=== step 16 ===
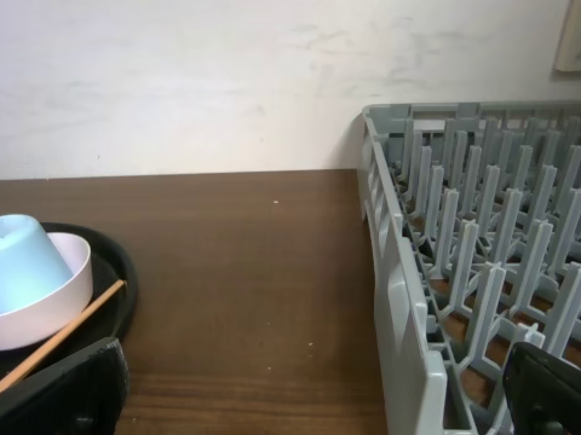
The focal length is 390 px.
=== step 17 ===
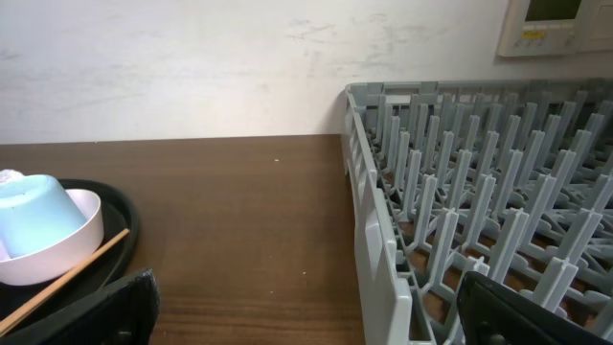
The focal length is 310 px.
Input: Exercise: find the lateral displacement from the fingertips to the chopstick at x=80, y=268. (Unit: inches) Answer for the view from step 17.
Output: left by 9.1
